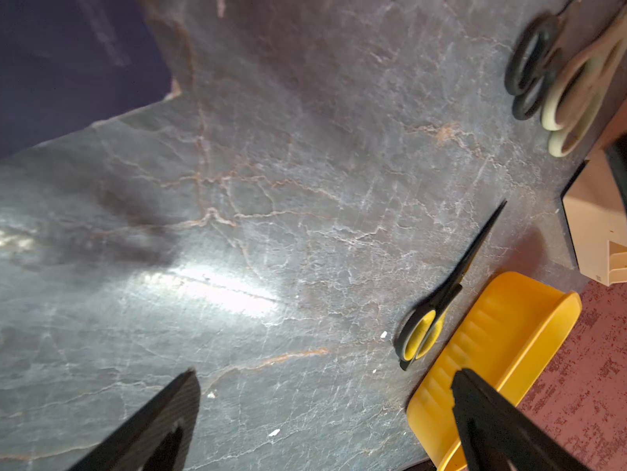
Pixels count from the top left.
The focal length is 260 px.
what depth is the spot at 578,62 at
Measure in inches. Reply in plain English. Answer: The camera is separated from the spot at 578,62 by 7.8 inches.
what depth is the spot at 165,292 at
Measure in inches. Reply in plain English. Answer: The camera is separated from the spot at 165,292 by 4.9 inches.
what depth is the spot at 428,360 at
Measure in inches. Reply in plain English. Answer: The camera is separated from the spot at 428,360 by 12.1 inches.
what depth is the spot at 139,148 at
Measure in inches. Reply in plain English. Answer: The camera is separated from the spot at 139,148 by 3.9 inches.
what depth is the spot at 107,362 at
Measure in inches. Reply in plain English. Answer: The camera is separated from the spot at 107,362 by 4.9 inches.
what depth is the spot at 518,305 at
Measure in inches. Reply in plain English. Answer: The camera is separated from the spot at 518,305 by 10.4 inches.
